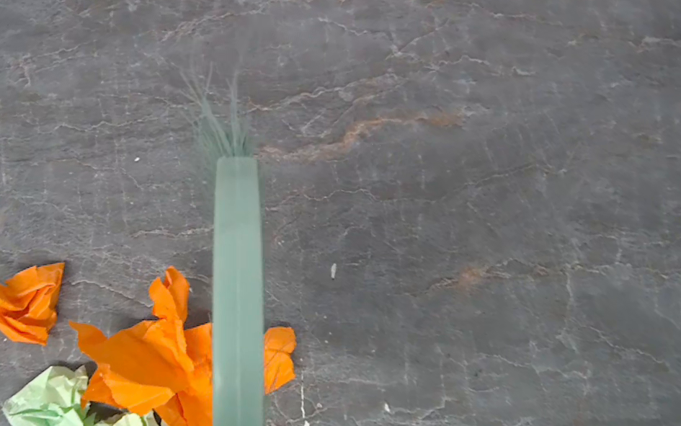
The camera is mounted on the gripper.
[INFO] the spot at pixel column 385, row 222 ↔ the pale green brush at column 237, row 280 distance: 24 cm
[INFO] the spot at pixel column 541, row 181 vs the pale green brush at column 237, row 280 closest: The pale green brush at column 237, row 280
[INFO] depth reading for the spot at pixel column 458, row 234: 33 cm
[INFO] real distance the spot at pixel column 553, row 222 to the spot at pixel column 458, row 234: 6 cm
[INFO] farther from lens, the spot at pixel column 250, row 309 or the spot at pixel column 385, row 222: The spot at pixel column 385, row 222
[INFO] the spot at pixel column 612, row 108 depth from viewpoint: 38 cm
